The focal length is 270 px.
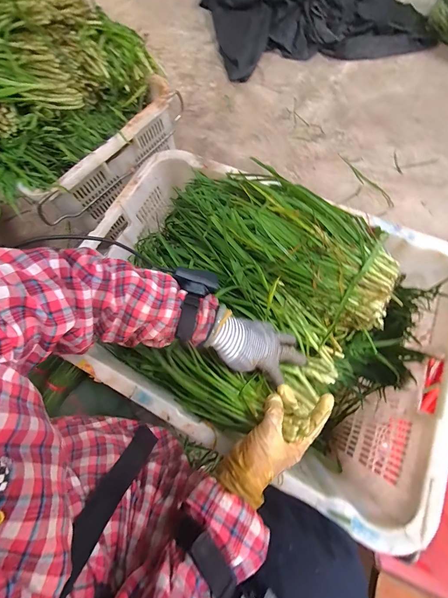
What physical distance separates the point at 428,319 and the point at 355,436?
290 millimetres

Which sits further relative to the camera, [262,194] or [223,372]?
[262,194]

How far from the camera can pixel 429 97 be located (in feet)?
3.374

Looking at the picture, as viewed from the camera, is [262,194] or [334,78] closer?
[262,194]

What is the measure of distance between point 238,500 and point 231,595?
2.58 inches

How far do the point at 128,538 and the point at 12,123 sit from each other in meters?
0.776

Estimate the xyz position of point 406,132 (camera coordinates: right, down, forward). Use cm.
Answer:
(71.6, -65.6, 99.0)

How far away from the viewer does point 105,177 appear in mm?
689

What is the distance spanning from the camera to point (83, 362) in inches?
18.21

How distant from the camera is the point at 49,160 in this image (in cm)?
63.0

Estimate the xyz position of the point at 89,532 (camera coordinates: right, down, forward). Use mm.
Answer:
(-135, 229, 304)

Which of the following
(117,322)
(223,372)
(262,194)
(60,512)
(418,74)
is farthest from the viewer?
(418,74)

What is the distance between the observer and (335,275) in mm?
490

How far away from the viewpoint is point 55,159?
63.6cm

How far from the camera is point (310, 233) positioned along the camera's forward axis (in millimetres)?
474

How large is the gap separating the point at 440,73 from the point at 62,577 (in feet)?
5.917

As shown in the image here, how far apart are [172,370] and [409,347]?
45.4 cm

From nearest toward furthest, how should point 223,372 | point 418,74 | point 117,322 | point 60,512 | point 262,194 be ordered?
point 60,512
point 117,322
point 223,372
point 262,194
point 418,74

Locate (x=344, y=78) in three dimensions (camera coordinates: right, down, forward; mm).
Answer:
(538, -991, 1098)

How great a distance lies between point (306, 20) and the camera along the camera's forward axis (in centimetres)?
112.4

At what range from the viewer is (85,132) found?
0.600m

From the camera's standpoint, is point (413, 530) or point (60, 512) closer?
point (60, 512)

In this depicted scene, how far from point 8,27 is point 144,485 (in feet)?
2.742
